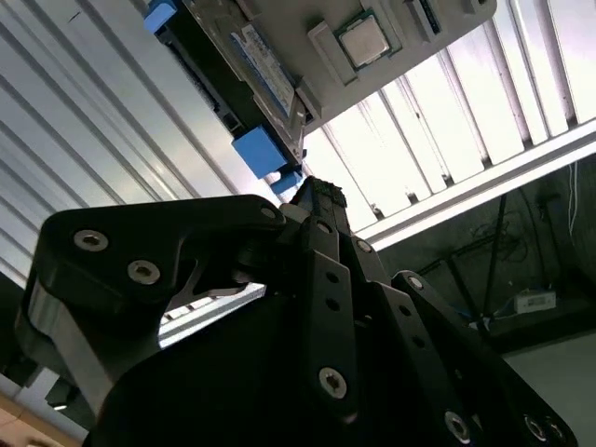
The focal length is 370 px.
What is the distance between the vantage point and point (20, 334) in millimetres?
83

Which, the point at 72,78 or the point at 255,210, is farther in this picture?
the point at 72,78

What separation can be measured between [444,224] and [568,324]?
2.717 ft

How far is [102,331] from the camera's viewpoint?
0.070 m

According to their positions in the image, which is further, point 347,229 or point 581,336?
point 581,336

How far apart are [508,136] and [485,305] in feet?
3.069

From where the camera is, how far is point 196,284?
0.327 ft

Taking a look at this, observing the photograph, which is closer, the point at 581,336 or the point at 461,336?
the point at 461,336

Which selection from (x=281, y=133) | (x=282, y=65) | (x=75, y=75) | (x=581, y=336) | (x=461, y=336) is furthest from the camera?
(x=581, y=336)

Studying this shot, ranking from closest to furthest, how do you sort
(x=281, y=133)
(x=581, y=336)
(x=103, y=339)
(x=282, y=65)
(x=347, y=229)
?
(x=103, y=339) → (x=347, y=229) → (x=281, y=133) → (x=282, y=65) → (x=581, y=336)

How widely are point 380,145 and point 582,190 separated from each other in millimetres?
1272

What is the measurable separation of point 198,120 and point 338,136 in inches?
5.44

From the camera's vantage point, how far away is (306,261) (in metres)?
0.097

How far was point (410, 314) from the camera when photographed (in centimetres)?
9.4

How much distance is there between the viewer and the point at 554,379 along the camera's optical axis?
5.045 ft

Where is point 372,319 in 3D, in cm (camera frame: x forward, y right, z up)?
(9.7, 2.0, -2.6)

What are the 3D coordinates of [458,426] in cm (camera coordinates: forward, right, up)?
(6.5, 2.9, -3.6)

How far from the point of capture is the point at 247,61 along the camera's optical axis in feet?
0.702

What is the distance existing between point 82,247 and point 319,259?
0.180 feet

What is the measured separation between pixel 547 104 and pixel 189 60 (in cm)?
32.5

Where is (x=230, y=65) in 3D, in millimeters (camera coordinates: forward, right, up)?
(188, -33, 80)

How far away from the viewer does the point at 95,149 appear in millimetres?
384

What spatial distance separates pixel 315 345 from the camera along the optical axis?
70 mm
